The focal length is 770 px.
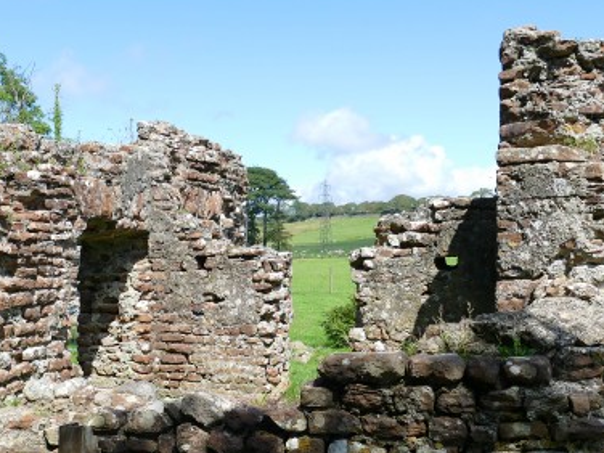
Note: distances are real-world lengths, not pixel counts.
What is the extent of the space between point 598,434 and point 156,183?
30.2 ft

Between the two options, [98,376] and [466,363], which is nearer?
[466,363]

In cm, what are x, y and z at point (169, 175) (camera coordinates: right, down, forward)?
(-227, -86, 1309)

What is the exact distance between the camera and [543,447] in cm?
482

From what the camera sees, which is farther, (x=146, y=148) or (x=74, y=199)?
(x=146, y=148)

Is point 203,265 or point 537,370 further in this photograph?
point 203,265

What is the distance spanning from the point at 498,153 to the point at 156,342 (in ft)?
23.9

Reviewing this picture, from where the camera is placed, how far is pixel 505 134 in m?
7.96

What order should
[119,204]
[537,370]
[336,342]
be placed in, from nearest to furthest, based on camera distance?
[537,370]
[119,204]
[336,342]

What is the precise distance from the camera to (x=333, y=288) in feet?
129

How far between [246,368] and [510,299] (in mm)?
6073

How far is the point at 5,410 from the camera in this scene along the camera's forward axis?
6.49 meters

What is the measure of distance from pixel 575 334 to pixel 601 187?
2563mm

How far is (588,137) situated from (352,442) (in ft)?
14.0

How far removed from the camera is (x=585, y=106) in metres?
7.79

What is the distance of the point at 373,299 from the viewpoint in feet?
31.6

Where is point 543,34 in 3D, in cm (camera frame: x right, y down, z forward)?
(235, -186, 791)

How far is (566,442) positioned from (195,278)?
870 cm

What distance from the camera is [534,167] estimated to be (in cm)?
761

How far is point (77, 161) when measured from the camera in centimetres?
1115

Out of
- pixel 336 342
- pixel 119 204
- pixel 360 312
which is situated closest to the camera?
pixel 360 312

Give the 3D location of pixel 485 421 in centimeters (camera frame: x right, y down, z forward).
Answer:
(115, 122, 483)

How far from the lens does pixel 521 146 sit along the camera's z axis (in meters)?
7.88
